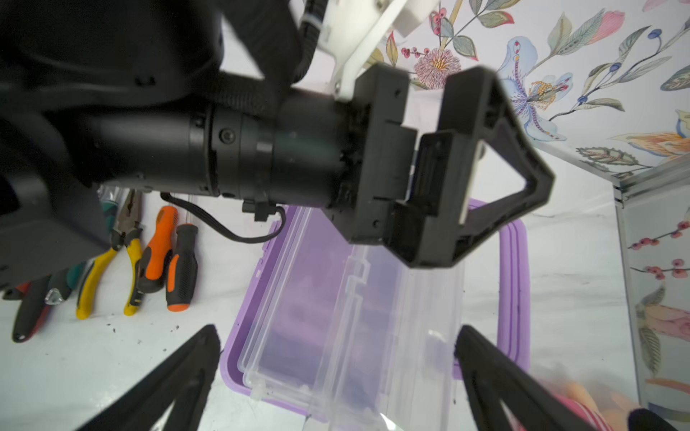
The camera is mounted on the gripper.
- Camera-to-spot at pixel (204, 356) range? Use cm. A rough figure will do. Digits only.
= 9
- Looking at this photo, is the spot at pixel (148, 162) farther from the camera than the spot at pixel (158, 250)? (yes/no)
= No
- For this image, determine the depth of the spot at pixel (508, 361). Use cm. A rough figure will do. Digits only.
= 7
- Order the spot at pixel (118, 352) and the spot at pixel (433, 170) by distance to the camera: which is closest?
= spot at pixel (433, 170)
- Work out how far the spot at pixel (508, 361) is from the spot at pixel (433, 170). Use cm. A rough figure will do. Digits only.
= 6
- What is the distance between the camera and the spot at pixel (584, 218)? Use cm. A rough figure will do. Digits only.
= 44
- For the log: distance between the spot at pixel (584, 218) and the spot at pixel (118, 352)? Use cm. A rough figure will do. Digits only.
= 73
